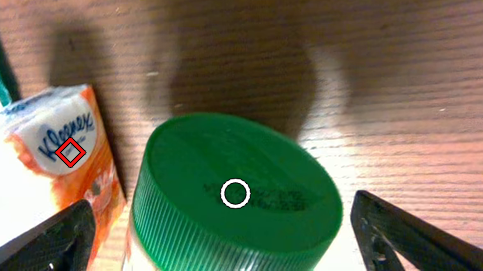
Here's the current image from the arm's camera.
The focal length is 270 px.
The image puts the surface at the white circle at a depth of 3.0 inches.
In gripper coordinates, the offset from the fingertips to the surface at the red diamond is 2.2 inches left, 0.7 inches up and 0.6 inches forward.
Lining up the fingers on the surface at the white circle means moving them 0.2 inches right and 0.8 inches up.
